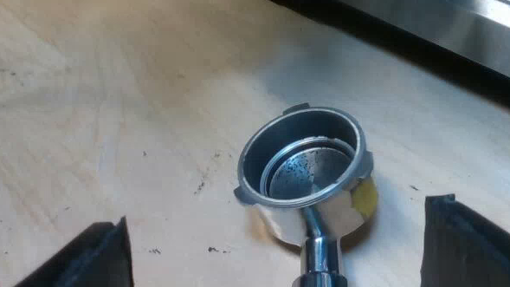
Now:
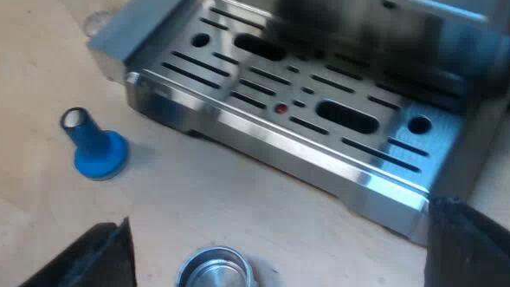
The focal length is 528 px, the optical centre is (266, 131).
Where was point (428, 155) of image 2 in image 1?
out of view
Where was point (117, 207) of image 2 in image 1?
[188, 73]
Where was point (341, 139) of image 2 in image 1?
out of view
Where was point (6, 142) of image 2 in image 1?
out of view
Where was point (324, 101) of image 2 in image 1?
out of view
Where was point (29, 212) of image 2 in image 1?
[71, 60]
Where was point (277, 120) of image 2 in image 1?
out of view
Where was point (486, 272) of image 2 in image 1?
on the gripper
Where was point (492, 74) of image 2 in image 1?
out of view
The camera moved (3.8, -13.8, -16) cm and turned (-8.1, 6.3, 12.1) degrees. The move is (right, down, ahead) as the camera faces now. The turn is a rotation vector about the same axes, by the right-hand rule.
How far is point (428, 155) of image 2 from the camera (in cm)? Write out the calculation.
Same point in image 1: out of view, so can't triangulate
Depth ≈ 41.7 cm
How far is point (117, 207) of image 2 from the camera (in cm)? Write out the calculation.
Same point in image 1: (188, 73)
Lens distortion: small
Without the rotation = (188, 73) rotated by (8.1, -6.3, -12.1) degrees = (106, 19)
Parallax in y = 19 - 207 = -188 px
Pixels from centre = 19 - 131 = -112 px
Depth = (focal length · move down - pixels from centre · move ahead) / parallax = (528 · (-13.8) - (-112) · (-16)) / (-188) = (-7286.4 - 1792) / (-188) = -9078.4 / (-188) = 48.3 cm
